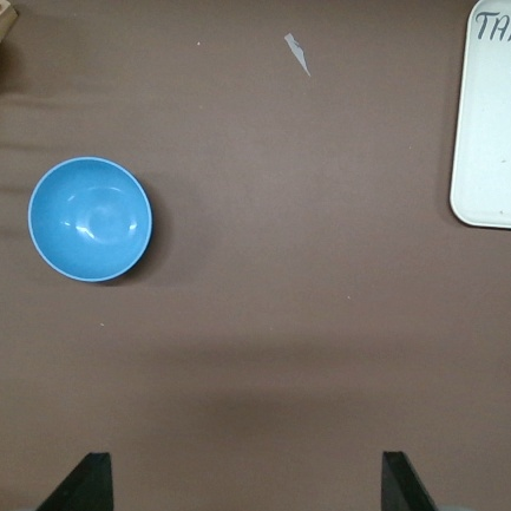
the blue bowl how wide
13.1 cm
How far from the camera would you say the blue bowl is?
53.5 cm
